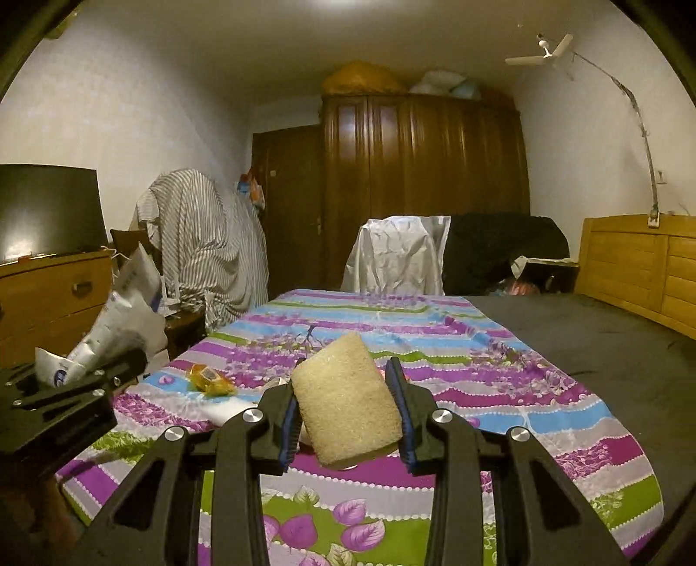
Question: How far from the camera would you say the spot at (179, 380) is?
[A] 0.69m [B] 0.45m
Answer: [B]

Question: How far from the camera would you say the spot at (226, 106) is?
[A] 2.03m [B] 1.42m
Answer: [A]

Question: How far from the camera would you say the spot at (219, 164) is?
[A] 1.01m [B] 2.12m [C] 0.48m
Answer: [B]

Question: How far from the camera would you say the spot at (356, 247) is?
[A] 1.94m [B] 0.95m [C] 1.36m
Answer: [A]

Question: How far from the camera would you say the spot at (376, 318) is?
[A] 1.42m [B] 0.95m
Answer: [B]

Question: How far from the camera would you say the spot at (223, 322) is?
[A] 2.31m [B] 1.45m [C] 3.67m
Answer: [B]

